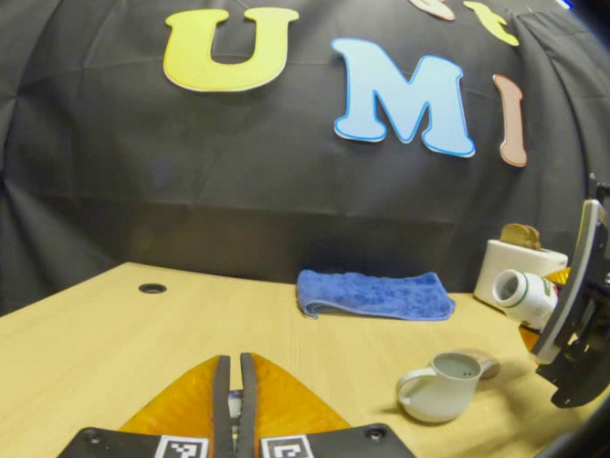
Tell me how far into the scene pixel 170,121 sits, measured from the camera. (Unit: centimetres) The camera is 58.4 centimetres from pixel 170,121.
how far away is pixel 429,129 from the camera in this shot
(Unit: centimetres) Its depth is about 66.8 centimetres.
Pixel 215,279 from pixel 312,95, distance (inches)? Around 21.9 inches, point to point.
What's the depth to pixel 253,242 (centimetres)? Close to 68.2 centimetres.
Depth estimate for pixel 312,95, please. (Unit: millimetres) Estimated at 642 millimetres.
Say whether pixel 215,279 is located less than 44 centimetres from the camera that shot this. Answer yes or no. no
